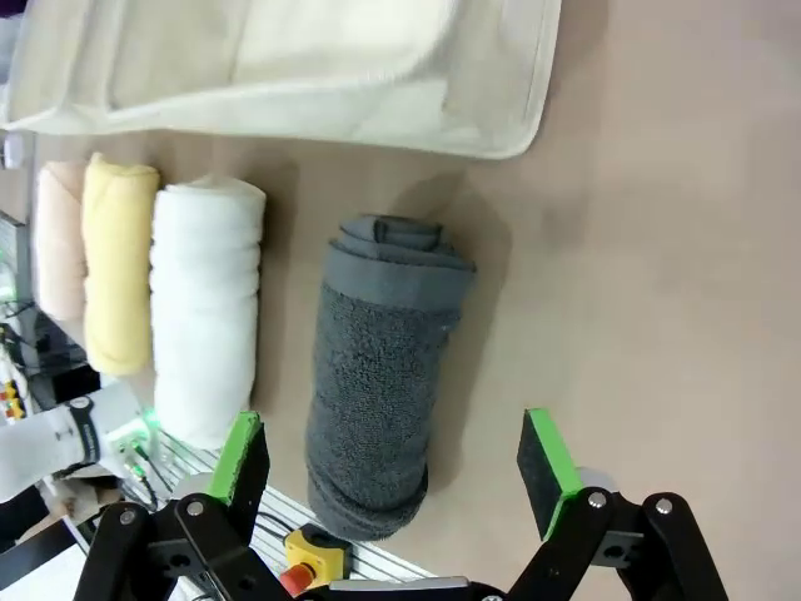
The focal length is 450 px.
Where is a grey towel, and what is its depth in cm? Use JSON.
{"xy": [396, 282], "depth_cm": 21.5}
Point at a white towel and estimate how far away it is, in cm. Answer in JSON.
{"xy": [207, 224], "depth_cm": 29.0}
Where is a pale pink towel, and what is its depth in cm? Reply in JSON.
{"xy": [59, 256], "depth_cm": 46.9}
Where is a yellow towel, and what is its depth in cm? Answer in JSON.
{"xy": [118, 193], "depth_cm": 35.8}
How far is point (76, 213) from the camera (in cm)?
47.8
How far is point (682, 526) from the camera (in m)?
0.085
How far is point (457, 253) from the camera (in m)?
0.268
